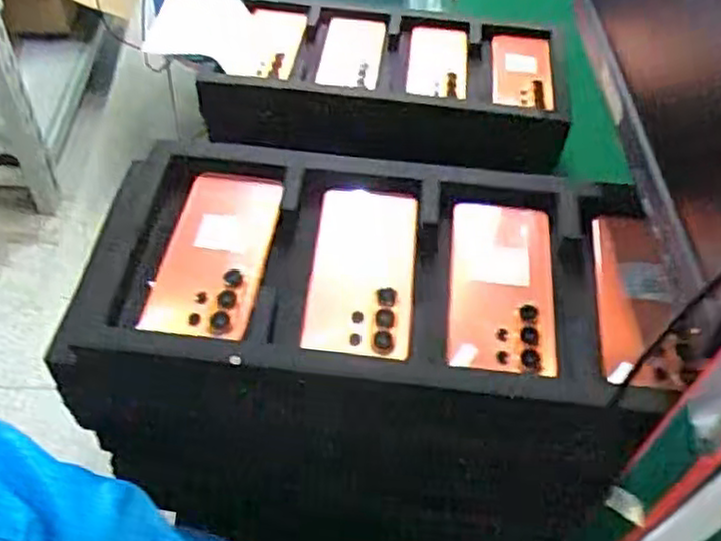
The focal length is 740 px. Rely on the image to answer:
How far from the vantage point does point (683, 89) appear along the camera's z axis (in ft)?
3.399

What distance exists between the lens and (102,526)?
445mm

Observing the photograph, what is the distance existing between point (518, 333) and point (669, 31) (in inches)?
23.32

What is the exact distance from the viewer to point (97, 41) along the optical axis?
82.09 inches

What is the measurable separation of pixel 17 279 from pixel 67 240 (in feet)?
0.541

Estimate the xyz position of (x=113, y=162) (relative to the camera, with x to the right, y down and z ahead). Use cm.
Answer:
(-76.2, -33.2, 227.8)

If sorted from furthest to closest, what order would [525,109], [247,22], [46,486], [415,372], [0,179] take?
[0,179] > [247,22] > [525,109] > [415,372] > [46,486]

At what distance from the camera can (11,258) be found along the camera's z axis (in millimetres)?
1903

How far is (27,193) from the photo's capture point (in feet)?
6.304

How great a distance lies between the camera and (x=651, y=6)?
905 mm

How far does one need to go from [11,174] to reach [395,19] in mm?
1217

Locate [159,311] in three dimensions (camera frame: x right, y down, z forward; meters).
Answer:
(-0.148, 0.030, 0.545)

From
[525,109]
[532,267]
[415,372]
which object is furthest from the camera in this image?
[525,109]

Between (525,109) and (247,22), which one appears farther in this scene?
(247,22)

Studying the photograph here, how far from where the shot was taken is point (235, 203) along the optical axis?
62.8cm

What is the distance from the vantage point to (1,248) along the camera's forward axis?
1.918m

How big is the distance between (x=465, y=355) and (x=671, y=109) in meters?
0.729

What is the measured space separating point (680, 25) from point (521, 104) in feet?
0.722

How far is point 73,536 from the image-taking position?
43.1 centimetres

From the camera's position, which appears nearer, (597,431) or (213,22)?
(597,431)

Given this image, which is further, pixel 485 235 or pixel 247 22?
pixel 247 22

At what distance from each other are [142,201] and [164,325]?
0.132 meters

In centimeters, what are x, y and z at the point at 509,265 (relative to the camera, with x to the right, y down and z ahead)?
(12.1, -0.4, 59.8)
